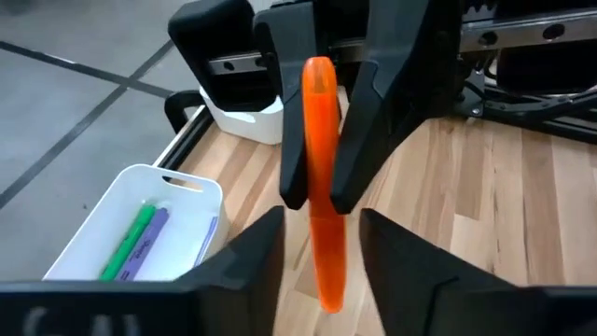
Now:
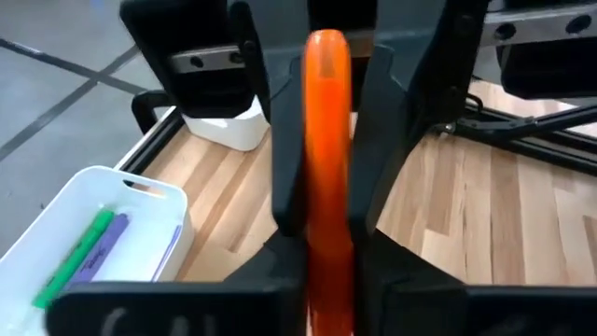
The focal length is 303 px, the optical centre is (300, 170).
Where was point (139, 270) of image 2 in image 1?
[181, 258]
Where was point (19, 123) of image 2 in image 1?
[60, 130]
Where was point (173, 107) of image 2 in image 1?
[202, 107]
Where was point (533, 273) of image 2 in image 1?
[570, 258]
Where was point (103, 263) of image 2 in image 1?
[148, 253]
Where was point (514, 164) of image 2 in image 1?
[548, 146]
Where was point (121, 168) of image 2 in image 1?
[159, 165]
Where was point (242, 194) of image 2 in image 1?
[271, 186]
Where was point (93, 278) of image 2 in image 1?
[141, 266]
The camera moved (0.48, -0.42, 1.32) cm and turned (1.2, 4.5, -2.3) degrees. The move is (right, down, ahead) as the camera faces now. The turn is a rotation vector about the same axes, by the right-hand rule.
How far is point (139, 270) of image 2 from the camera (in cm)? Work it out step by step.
Same point in image 1: (181, 258)
Lens distortion: small
With the camera's turn undone = (181, 258) rotated by (-1.2, -4.5, 2.3) degrees = (148, 263)
Disparity in x = 148 − 139 = 9 px, too small to triangulate
Depth ≈ 36.1 cm
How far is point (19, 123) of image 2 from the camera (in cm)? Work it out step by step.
Same point in image 1: (60, 130)
Lens distortion: small
With the camera's turn undone = (60, 130) rotated by (-1.2, -4.5, 2.3) degrees = (21, 123)
Disparity in x = 21 − 19 = 2 px, too small to triangulate
Depth ≈ 159.2 cm
